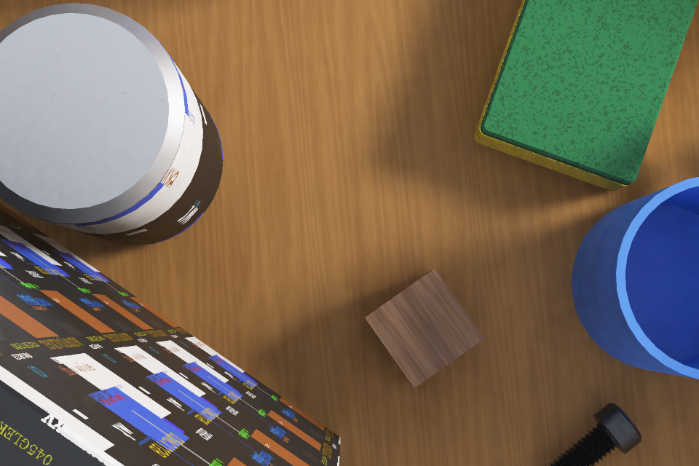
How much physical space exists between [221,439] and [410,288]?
172 mm

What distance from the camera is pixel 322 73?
486 millimetres

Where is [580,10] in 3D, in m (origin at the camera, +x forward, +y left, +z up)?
(0.458, -0.086, 0.082)

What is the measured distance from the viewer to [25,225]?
18.28 inches

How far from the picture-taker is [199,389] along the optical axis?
1.127 feet

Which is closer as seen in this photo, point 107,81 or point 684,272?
point 107,81

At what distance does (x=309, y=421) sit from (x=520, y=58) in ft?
0.509

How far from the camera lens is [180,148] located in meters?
0.369

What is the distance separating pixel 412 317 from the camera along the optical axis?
17.67 inches

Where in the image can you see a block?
(424, 328)

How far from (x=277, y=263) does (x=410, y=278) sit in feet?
0.171

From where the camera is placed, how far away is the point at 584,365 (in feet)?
1.571

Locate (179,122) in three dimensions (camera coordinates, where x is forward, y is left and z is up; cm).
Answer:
(36.5, 5.0, 3.3)

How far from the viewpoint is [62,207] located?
0.360 meters

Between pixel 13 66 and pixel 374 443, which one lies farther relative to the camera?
pixel 374 443

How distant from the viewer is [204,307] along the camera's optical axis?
48.0 centimetres

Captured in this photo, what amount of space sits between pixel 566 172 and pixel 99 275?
0.598 ft

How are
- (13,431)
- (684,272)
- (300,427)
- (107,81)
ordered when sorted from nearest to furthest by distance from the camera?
(13,431) → (107,81) → (300,427) → (684,272)
